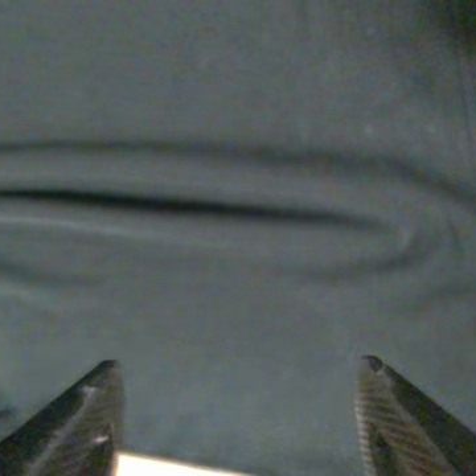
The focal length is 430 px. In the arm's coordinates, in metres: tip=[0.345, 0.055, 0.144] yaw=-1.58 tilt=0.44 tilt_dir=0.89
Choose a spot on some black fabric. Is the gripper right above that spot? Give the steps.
Black fabric: pixel (189, 189)
Spot straight below the gripper: (332, 258)
Error right in the image ≈ -0.086 m
Error up in the image ≈ 0.035 m
Image right, in the arm's axes = (cos(yaw), sin(yaw)) = (cos(-1.58), sin(-1.58)) = (-0.009, -1.000)
Image up, in the arm's axes = (-sin(yaw), cos(yaw)) = (1.000, -0.009)
Move = error right * image right + error up * image up = -0.086 * (-0.009, -1.000) + 0.035 * (1.000, -0.009) = (0.036, 0.086) m
Goal = tip + move = (0.345, 0.055) + (0.036, 0.086) = (0.381, 0.141) m
Distance to move = sqrt(0.036^2 + 0.086^2) = 0.093 m
Lined up (within 0.02 m)? 0.093 >= 0.02, so no
